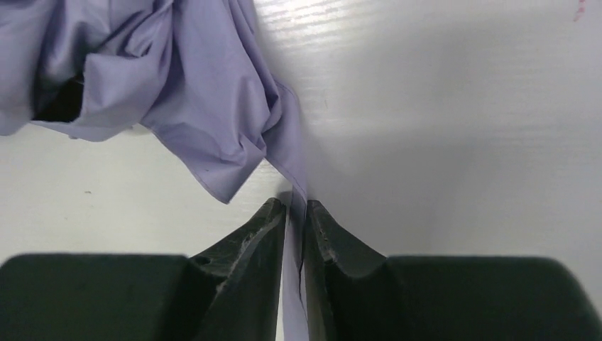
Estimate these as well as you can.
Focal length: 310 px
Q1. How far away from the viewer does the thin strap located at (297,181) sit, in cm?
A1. 14.6 centimetres.

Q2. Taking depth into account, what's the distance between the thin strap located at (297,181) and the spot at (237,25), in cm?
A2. 7.1 centimetres.

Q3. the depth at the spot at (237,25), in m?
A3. 0.122 metres.

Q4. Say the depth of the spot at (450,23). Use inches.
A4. 4.5 inches.

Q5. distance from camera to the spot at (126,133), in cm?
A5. 15.8 centimetres.

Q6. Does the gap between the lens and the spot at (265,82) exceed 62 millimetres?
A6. Yep.

